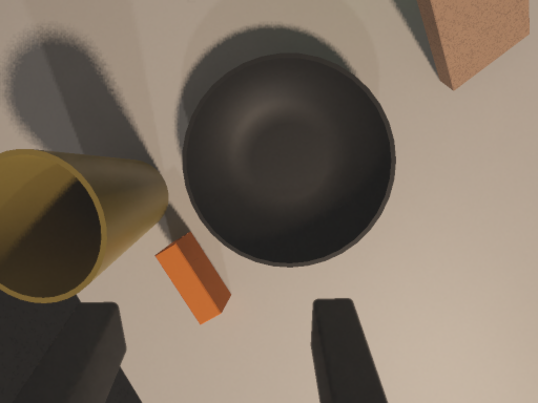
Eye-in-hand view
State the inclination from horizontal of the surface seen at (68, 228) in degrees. about 84°
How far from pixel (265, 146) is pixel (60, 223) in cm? about 15 cm
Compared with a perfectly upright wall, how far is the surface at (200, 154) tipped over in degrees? about 33°
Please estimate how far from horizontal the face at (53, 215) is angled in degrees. about 84°
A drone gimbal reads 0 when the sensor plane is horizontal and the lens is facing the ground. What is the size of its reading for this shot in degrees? about 12°
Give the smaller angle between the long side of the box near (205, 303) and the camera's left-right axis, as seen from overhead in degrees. about 58°
